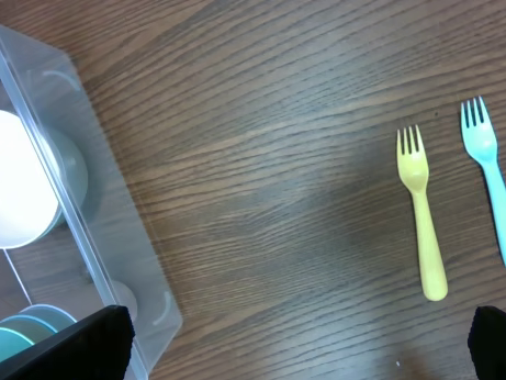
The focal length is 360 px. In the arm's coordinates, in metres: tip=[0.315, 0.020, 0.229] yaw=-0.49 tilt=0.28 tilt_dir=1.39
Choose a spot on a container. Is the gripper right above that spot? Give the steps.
Container: at (11, 75)
Where the gripper would land: (319, 193)
Error right in the image ≈ -0.212 m
Error up in the image ≈ 0.093 m
Image right, in the arm's axes = (cos(yaw), sin(yaw)) = (cos(-0.49), sin(-0.49)) = (0.882, -0.471)
Image up, in the arm's axes = (-sin(yaw), cos(yaw)) = (0.471, 0.882)
Move = error right × image right + error up × image up = -0.212 × (0.882, -0.471) + 0.093 × (0.471, 0.882) = (-0.143, 0.182) m
Goal = tip + move = (0.315, 0.020) + (-0.143, 0.182) = (0.172, 0.202) m
Distance to move = √((-0.143)² + 0.182²) = 0.231 m
Lined up (within 0.02 m)? 0.231 ≥ 0.02, so no
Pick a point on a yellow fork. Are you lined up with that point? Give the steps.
Yellow fork: at (414, 170)
Where the gripper would land: (319, 193)
Error right in the image ≈ 0.082 m
Error up in the image ≈ 0.023 m
Image right, in the arm's axes = (cos(yaw), sin(yaw)) = (cos(-0.49), sin(-0.49)) = (0.882, -0.471)
Image up, in the arm's axes = (-sin(yaw), cos(yaw)) = (0.471, 0.882)
Move = error right × image right + error up × image up = 0.082 × (0.882, -0.471) + 0.023 × (0.471, 0.882) = (0.083, -0.018) m
Goal = tip + move = (0.315, 0.020) + (0.083, -0.018) = (0.398, 0.002) m
Distance to move = √(0.083² + (-0.018)²) = 0.085 m
Lined up (within 0.02 m)? 0.085 ≥ 0.02, so no
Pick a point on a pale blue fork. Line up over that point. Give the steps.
Pale blue fork: at (478, 127)
Where the gripper would land: (319, 193)
Error right in the image ≈ 0.131 m
Error up in the image ≈ 0.060 m
Image right, in the arm's axes = (cos(yaw), sin(yaw)) = (cos(-0.49), sin(-0.49)) = (0.882, -0.471)
Image up, in the arm's axes = (-sin(yaw), cos(yaw)) = (0.471, 0.882)
Move = error right × image right + error up × image up = 0.131 × (0.882, -0.471) + 0.060 × (0.471, 0.882) = (0.144, -0.009) m
Goal = tip + move = (0.315, 0.020) + (0.144, -0.009) = (0.459, 0.011) m
Distance to move = √(0.144² + (-0.009)²) = 0.144 m
Lined up already (within 0.02 m)? 0.144 ≥ 0.02, so no
